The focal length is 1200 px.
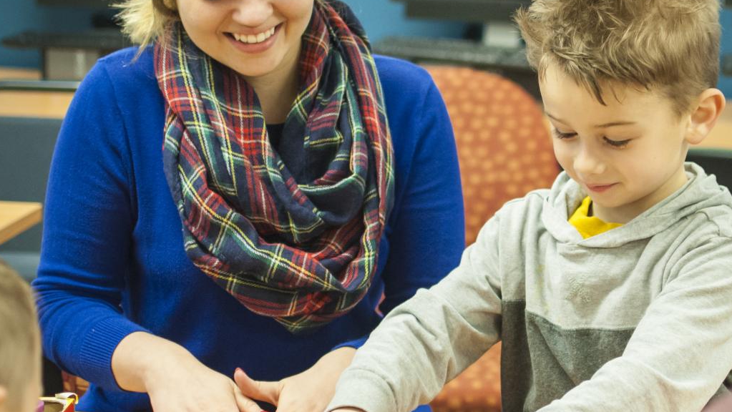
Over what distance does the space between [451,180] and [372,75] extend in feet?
0.54

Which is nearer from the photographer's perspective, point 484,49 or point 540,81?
point 540,81

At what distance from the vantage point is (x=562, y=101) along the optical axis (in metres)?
1.13

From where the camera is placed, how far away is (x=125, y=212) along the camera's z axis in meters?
1.45

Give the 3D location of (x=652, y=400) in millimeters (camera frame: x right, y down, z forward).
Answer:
(249, 170, 1033)

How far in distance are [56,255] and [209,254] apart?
19 cm

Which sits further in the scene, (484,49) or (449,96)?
(484,49)

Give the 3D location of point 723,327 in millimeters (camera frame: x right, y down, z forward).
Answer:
(325, 111, 1074)

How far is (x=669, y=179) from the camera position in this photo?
3.85 feet

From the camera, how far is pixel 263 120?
1466 millimetres

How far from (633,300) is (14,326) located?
0.60 m

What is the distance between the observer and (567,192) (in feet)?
4.14

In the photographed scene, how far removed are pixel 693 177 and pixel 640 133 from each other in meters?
0.11

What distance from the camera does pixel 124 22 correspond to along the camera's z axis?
157cm

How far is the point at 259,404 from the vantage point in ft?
4.29

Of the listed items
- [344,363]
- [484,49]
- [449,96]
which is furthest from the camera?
[484,49]

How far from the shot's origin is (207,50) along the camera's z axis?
1448 mm

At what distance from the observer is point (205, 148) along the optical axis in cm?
140

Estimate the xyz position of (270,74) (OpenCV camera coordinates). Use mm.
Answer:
(-119, -164, 1517)

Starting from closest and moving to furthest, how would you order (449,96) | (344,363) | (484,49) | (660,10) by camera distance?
1. (660,10)
2. (344,363)
3. (449,96)
4. (484,49)

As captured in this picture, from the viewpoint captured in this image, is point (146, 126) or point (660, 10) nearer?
point (660, 10)

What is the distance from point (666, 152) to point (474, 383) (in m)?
1.10

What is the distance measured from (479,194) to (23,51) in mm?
2241
